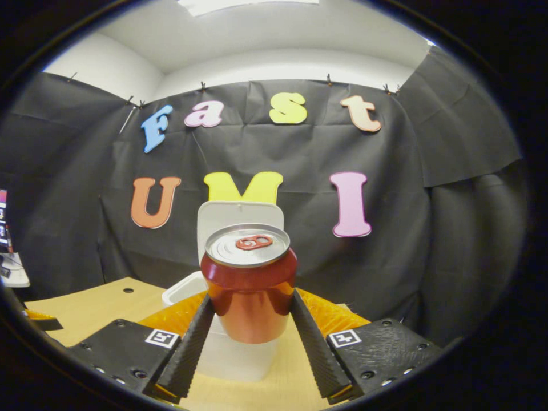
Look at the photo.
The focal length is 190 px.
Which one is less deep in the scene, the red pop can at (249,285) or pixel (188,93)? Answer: I'd say the red pop can at (249,285).
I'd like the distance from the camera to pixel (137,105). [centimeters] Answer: I'd estimate 84.9cm.
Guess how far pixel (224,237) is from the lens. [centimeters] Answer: Roughly 11.2cm.
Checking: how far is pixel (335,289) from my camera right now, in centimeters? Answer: Pixel (335,289) sits about 70.5cm away.
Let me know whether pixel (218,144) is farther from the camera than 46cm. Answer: Yes.
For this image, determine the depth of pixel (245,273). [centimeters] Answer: 8.9cm from the camera.
